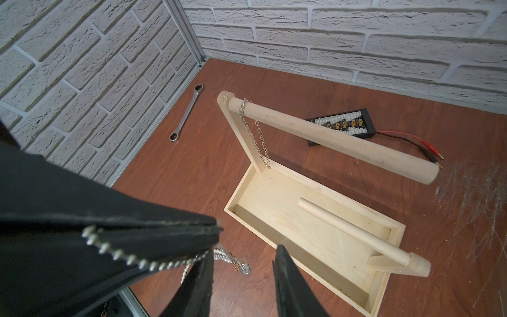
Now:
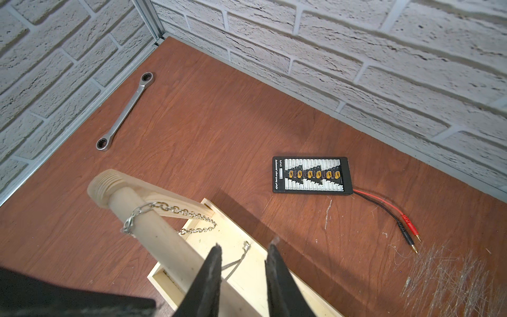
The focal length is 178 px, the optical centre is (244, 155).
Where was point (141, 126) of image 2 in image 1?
[199, 121]
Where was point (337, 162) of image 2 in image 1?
[359, 113]
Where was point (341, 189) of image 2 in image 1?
[365, 131]
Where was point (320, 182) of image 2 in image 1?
[347, 129]
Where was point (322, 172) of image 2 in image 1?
[347, 122]
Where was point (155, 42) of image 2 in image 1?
[199, 65]
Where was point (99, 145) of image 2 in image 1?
[171, 138]
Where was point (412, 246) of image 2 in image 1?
[436, 163]
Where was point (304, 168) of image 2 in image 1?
[332, 123]
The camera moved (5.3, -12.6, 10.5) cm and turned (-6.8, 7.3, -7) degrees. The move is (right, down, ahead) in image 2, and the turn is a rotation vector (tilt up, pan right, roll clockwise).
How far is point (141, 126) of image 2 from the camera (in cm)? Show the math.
In image 1: (199, 121)
Lens distortion: small
Corrected for the turn = (199, 121) rotated by (6.8, -7.3, 7) degrees = (178, 89)
Parallax in x = 178 - 141 = 37 px
Pixels from centre = 178 - 244 = -66 px
Depth = (focal length * move right - pixels from centre * move ahead) / parallax = (178 * 5.3 - (-66) * 10.5) / 37 = (943.4 - (-693)) / 37 = 1636.4 / 37 = 44.2 cm
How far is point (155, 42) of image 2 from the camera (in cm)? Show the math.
In image 1: (199, 65)
Lens distortion: small, but non-square pixels can throw off triangulation
Estimated depth: about 55.7 cm
